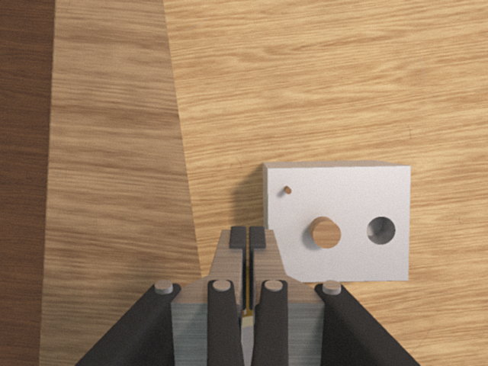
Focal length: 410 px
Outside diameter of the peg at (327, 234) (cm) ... 1.8
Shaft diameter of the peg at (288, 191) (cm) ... 0.4
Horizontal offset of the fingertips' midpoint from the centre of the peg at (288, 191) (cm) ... 2.8
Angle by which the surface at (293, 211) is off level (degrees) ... 0
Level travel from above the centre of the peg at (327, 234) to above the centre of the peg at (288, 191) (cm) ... 3.7
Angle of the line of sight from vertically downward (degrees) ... 6
